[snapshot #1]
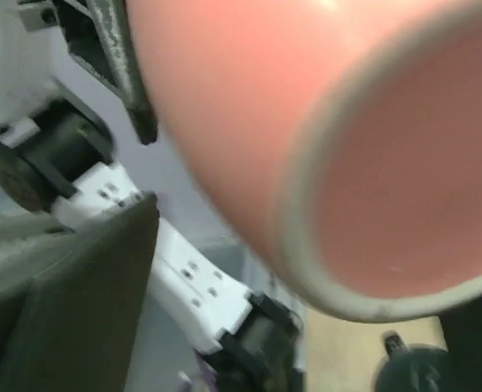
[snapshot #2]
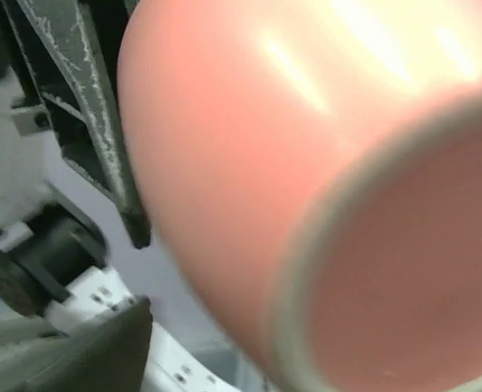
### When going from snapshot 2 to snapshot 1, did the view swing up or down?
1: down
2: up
1

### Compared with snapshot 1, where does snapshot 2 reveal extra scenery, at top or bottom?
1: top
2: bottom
1

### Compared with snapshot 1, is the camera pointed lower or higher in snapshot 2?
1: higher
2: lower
1

